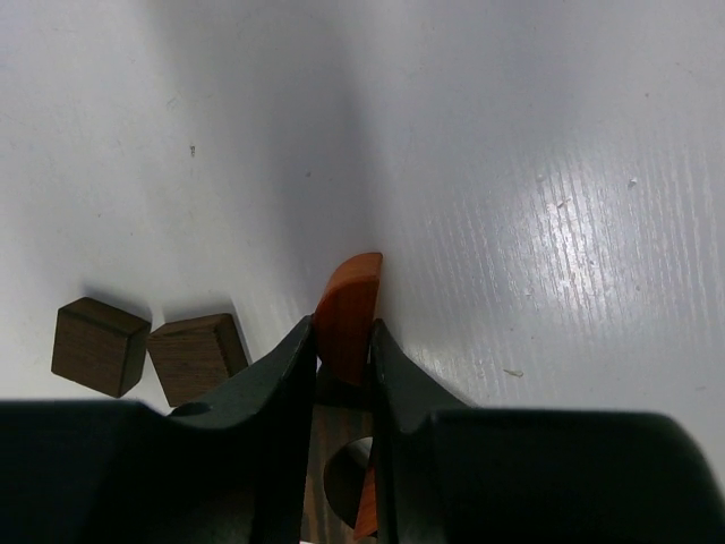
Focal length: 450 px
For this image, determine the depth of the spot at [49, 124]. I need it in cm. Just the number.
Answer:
15.7
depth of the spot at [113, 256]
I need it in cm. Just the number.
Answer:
16.9
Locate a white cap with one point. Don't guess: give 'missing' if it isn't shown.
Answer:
missing
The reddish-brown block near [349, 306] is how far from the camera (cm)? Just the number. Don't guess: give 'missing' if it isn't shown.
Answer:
13.2
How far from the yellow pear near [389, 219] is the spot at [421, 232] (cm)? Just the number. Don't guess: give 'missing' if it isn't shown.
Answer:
missing
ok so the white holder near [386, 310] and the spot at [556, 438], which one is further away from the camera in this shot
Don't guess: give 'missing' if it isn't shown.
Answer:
missing
